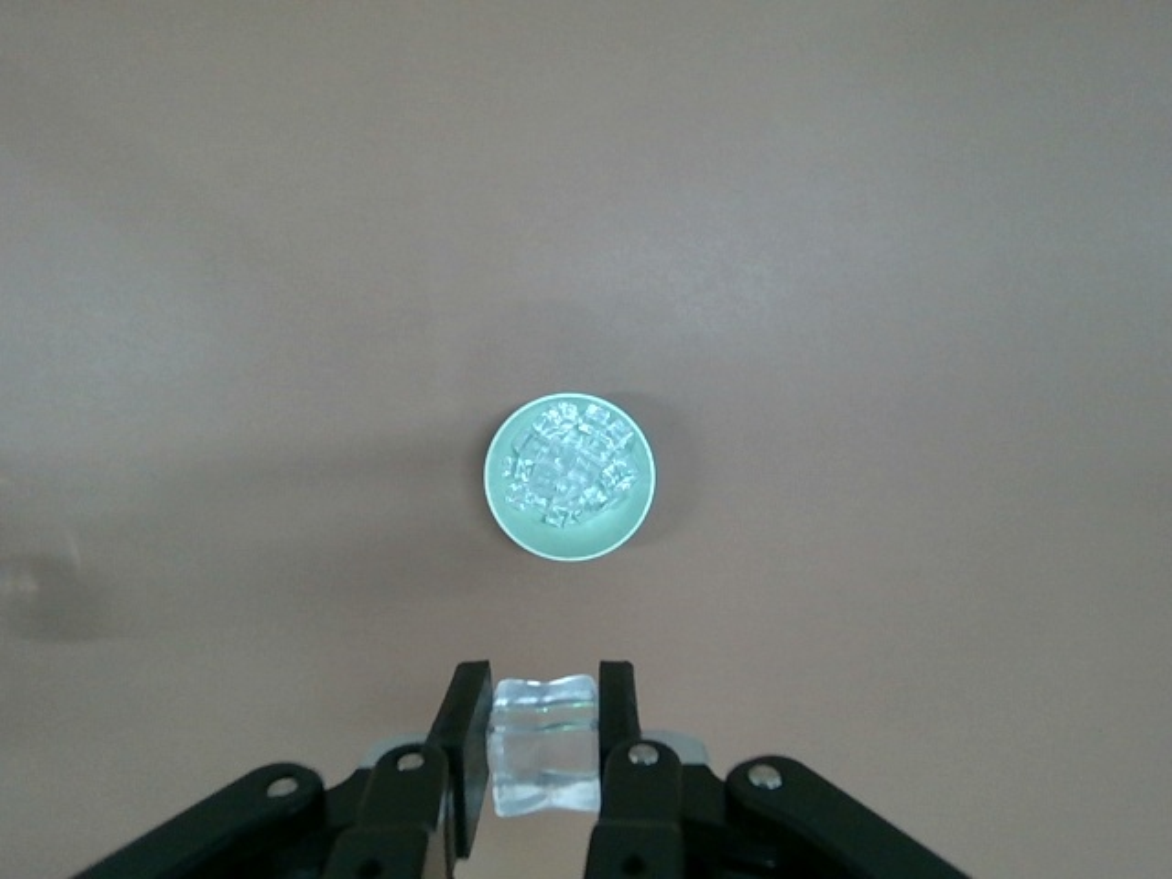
width of the green bowl near column 583, row 541 in scene: 13.4 cm.
